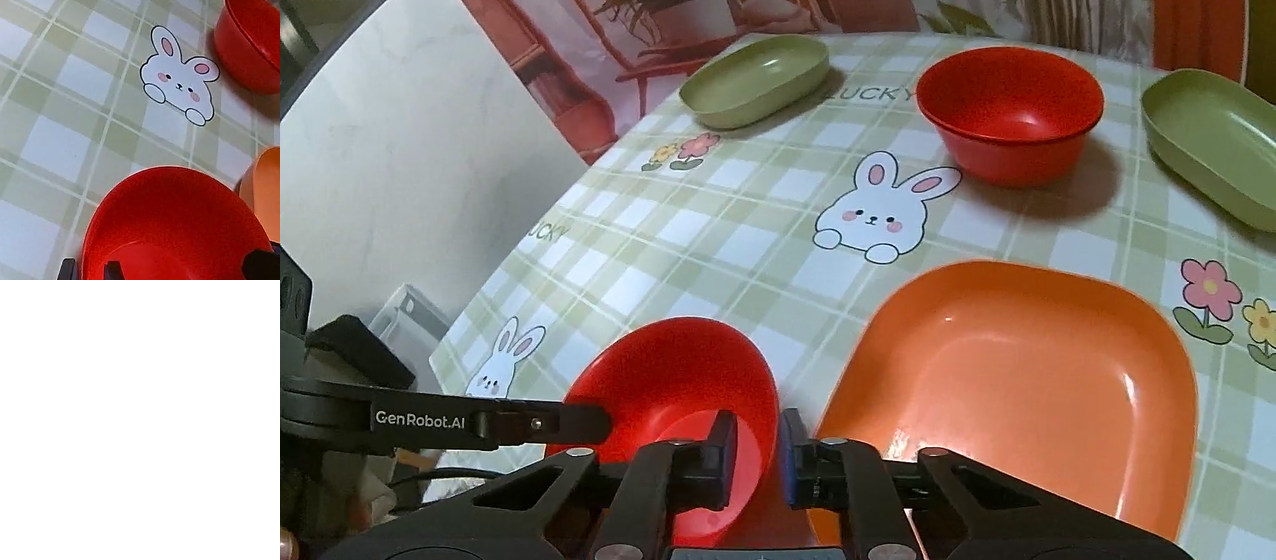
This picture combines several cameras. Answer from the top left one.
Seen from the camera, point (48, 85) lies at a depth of 9.5 inches.
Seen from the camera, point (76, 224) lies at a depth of 8.0 inches.
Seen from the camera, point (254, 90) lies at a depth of 13.9 inches.
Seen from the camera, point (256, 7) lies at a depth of 14.8 inches.
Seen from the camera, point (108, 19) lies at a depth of 12.2 inches.
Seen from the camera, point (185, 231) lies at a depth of 8.3 inches.
